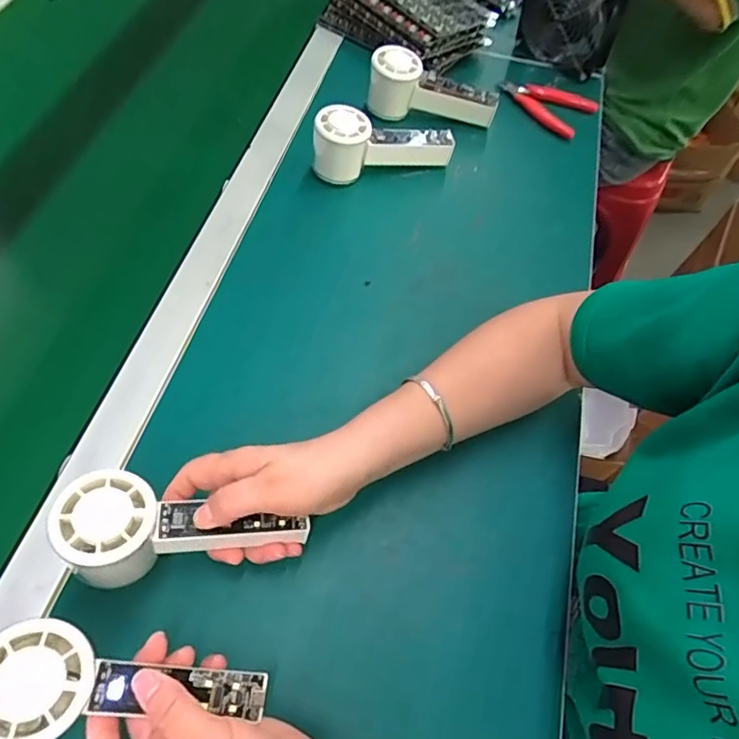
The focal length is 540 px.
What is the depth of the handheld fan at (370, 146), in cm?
57.9
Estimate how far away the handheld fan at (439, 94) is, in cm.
63.8
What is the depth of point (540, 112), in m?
0.67
